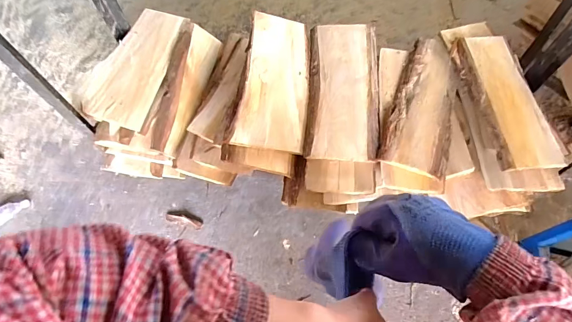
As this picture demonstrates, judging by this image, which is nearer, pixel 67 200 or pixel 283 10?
pixel 67 200

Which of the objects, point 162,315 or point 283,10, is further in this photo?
point 283,10

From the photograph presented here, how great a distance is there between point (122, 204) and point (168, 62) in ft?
2.091

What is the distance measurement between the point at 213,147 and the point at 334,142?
1.274 feet

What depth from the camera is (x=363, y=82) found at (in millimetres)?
1185

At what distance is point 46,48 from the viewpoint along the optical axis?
1961mm

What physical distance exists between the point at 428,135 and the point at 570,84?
86.7cm

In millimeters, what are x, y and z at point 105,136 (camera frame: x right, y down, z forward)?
(-580, -80, 1175)

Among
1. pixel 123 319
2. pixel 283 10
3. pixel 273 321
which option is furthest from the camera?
pixel 283 10

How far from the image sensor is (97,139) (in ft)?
3.900

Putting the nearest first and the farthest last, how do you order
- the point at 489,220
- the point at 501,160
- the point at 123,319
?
the point at 123,319 < the point at 501,160 < the point at 489,220

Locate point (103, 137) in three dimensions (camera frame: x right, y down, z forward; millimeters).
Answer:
(-588, -76, 1180)

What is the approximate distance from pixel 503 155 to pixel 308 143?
0.556 m

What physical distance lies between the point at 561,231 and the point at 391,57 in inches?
33.16

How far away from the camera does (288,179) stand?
111.3cm

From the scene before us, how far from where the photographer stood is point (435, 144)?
104.5 centimetres

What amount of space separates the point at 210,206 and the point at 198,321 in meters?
1.281

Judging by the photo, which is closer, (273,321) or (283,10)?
(273,321)

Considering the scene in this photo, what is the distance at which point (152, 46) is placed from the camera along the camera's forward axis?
1303 mm

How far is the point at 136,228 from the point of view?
1.504 meters

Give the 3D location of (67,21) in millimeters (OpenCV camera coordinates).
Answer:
(-1230, -787, 2071)

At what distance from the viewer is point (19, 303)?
193 mm

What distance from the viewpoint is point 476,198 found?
106.0cm
